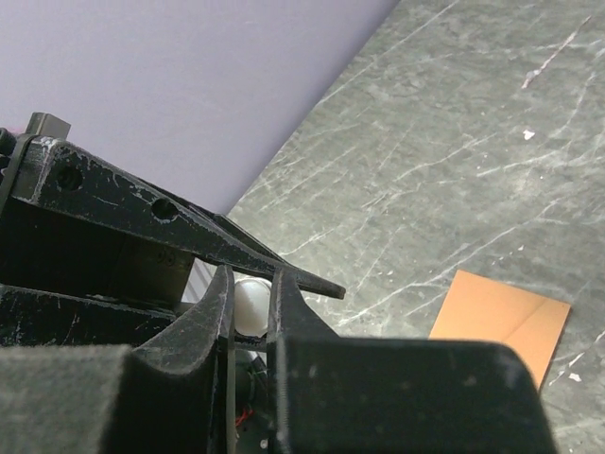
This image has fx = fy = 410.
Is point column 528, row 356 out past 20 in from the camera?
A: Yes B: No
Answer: B: No
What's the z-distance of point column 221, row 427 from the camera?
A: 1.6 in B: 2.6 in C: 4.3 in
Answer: B: 2.6 in
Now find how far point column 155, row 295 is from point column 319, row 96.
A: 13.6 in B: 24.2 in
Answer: B: 24.2 in
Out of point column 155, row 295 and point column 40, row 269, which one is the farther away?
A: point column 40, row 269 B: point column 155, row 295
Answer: B: point column 155, row 295
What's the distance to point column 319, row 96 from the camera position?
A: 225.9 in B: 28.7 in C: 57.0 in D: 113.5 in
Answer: B: 28.7 in
